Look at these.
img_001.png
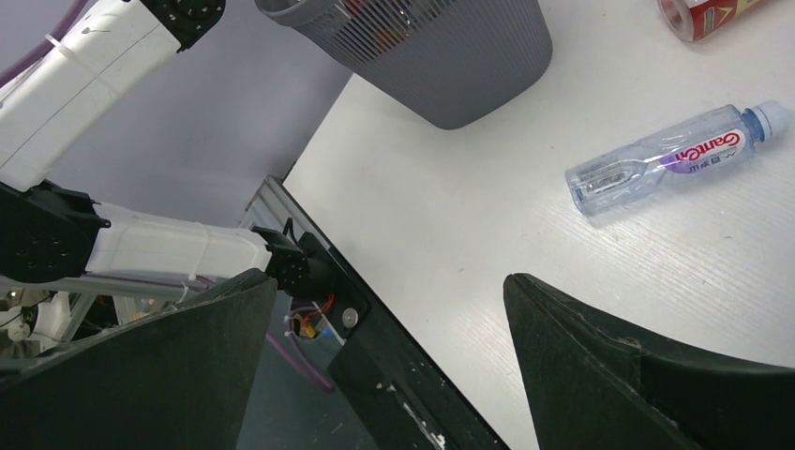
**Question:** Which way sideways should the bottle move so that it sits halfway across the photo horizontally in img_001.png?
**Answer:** left

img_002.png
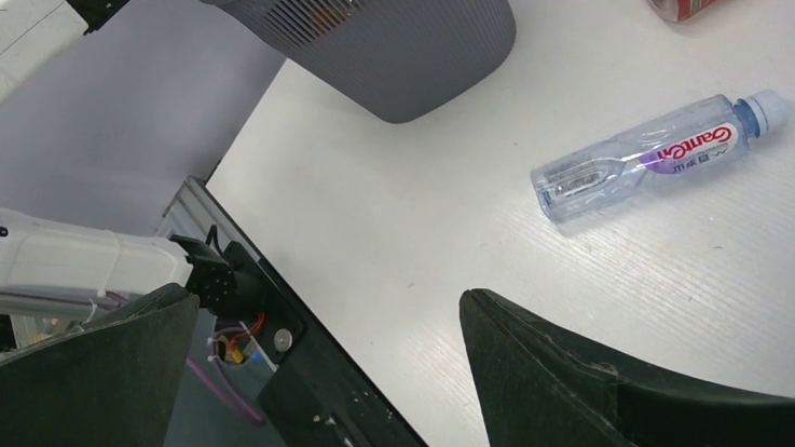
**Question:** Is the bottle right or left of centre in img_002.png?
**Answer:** right

